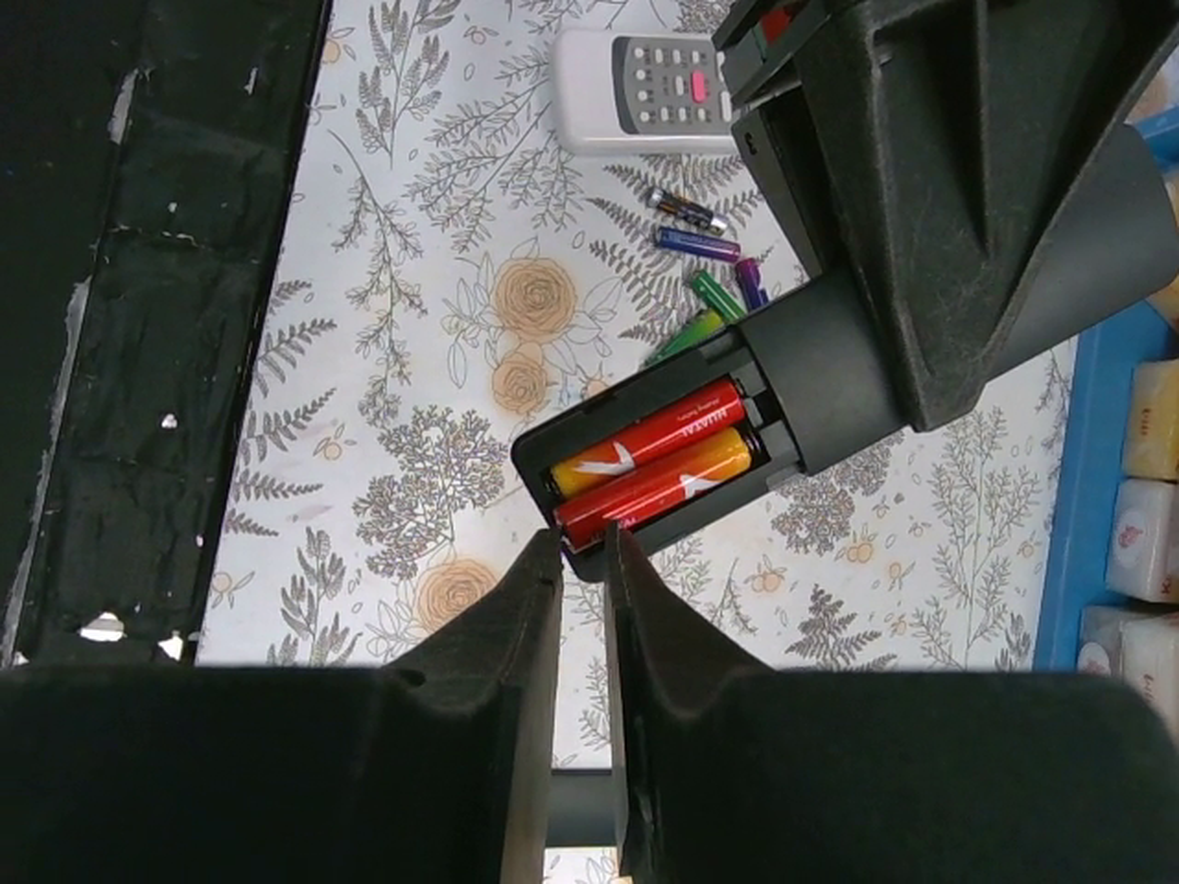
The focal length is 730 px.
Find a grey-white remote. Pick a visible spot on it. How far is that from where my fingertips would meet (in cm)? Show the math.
Where the fingertips would meet: pixel (583, 543), depth ≈ 14.9 cm
Grey-white remote: pixel (649, 83), depth ≈ 33.6 cm
Ahead = object depth - fingertip depth = 33.6 - 14.9 = 18.7 cm
Right of the fingertips ≈ 2.9 cm
Down from the fingertips ≈ -19.0 cm
Total distance = sqrt(ahead^2 + right^2 + down^2) = sqrt(18.7^2 + 2.9^2 + (-19.0)^2) = 26.8 cm
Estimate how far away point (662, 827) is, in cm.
6.3
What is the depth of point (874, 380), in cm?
15.3
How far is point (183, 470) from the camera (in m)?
0.307
